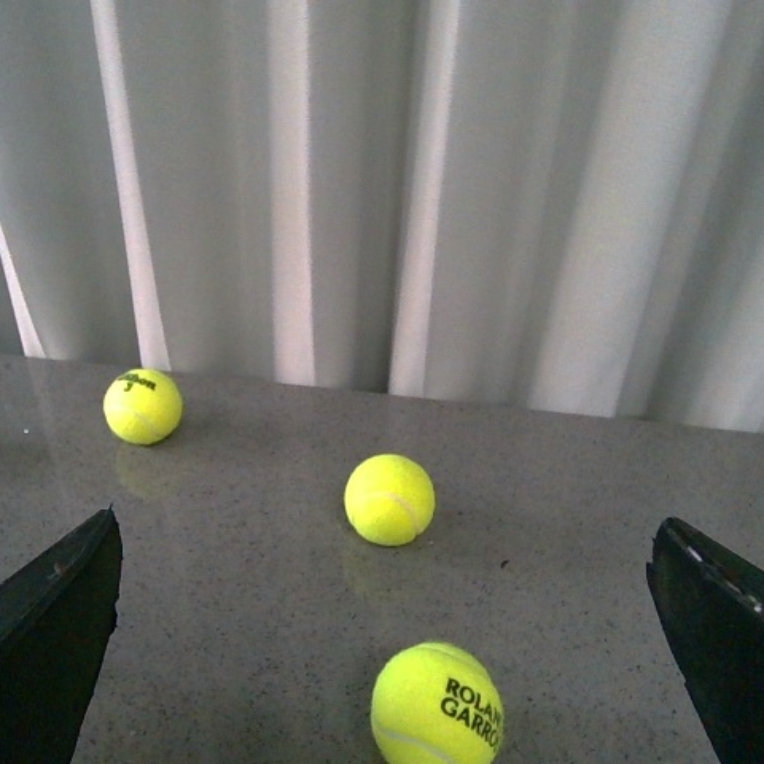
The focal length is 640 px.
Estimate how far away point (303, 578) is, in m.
0.46
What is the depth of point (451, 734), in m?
0.29
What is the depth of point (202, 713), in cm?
36.6
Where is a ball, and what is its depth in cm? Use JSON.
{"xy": [438, 709], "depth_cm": 29.8}
